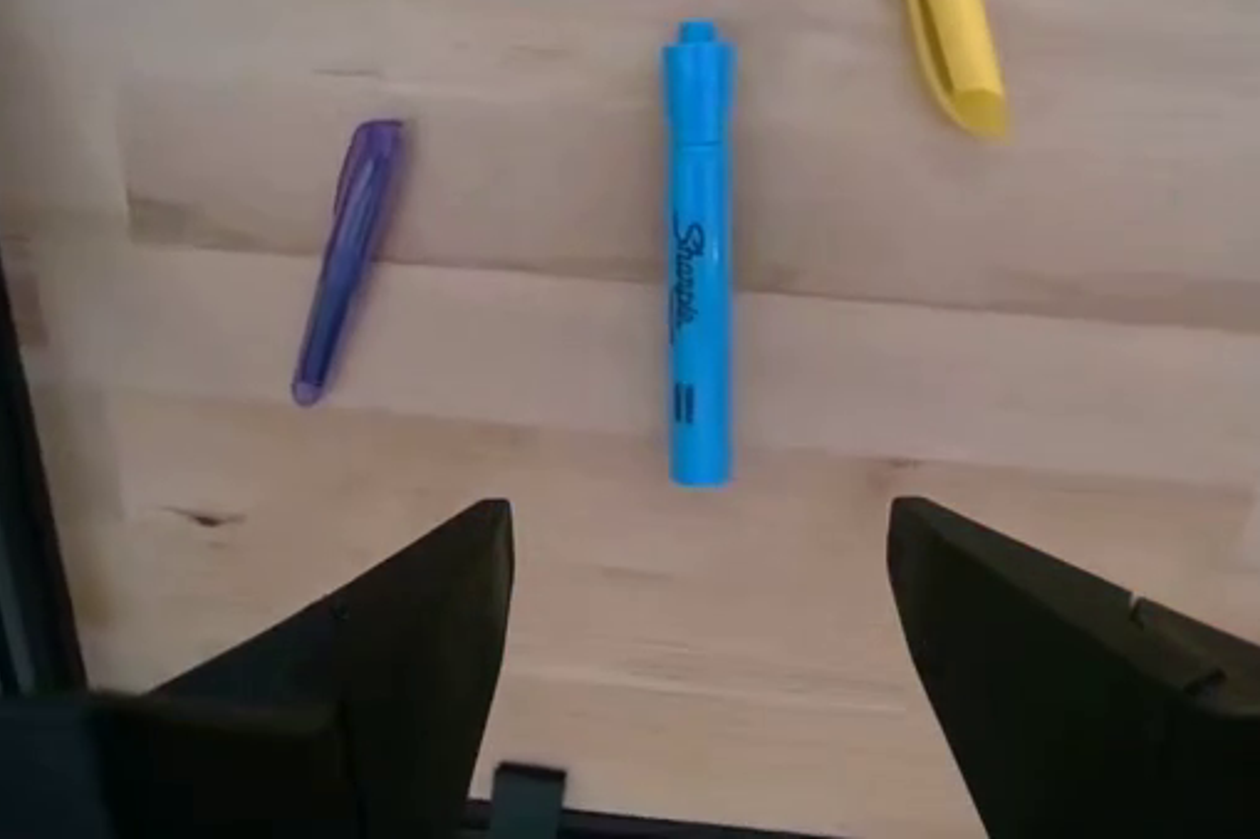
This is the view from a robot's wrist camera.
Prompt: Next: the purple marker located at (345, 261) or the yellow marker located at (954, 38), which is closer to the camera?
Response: The yellow marker is closer.

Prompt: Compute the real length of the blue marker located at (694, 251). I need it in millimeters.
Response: Maybe 122 mm.

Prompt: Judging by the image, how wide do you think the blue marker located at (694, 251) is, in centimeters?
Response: Maybe 1.7 cm.

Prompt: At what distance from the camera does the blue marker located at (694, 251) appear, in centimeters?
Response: 20.7 cm or so.

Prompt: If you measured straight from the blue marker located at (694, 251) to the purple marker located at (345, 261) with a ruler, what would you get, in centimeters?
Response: ~9.8 cm

